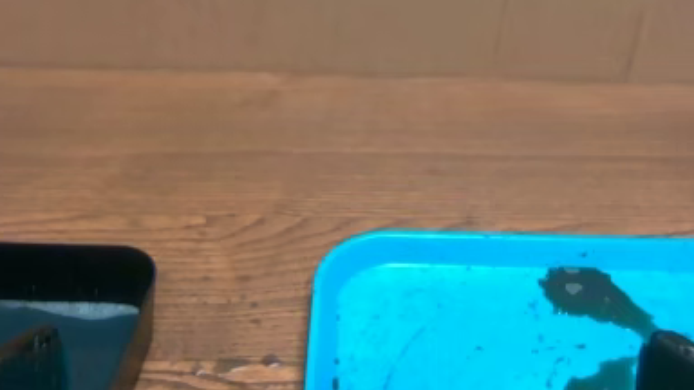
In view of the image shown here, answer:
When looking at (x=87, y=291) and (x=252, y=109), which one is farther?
(x=252, y=109)

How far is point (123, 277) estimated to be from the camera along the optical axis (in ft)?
1.02

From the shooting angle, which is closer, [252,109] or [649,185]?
[649,185]

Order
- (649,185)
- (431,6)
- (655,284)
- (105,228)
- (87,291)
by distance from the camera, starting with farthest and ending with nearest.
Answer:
(431,6)
(649,185)
(105,228)
(655,284)
(87,291)

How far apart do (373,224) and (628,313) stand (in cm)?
16.1

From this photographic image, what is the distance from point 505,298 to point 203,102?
335 millimetres

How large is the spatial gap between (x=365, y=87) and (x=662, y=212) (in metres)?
0.29

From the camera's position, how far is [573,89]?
589mm

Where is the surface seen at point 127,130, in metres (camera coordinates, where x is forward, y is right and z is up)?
(0.491, -0.184, 0.054)

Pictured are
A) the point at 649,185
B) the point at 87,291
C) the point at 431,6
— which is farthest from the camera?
the point at 431,6

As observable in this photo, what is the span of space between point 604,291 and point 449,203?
0.12m

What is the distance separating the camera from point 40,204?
40.4 cm

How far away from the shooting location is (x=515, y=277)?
0.35 m

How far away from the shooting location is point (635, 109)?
557 mm

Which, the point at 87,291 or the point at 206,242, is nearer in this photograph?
the point at 87,291

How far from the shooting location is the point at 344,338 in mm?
311

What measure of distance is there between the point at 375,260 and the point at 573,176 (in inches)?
7.68

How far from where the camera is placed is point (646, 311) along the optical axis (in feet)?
1.09

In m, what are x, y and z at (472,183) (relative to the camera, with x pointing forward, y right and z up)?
(0.441, 0.094, 0.009)

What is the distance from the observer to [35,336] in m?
0.09

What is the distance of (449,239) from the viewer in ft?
1.19

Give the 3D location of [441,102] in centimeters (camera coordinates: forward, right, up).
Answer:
(55.6, 9.1, 8.9)

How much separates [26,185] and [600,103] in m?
0.50
